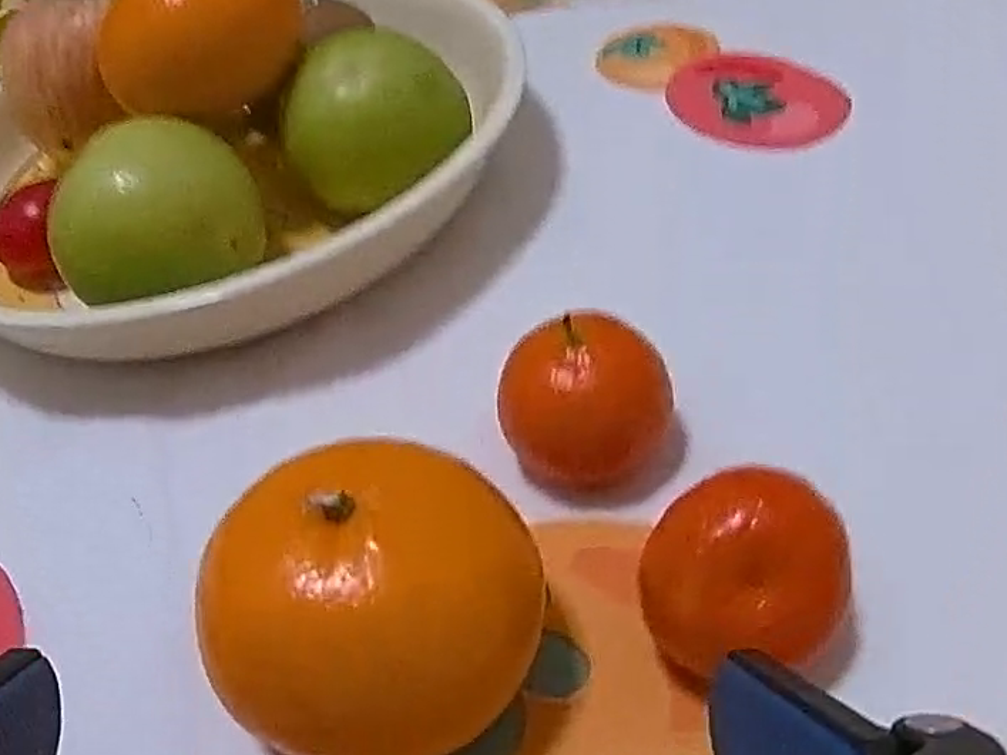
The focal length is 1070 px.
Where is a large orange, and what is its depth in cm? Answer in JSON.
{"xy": [371, 603], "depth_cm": 16.8}
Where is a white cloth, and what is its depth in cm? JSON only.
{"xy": [930, 218], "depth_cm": 26.8}
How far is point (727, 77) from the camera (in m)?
0.334
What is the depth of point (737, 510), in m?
0.178
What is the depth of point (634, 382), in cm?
21.4
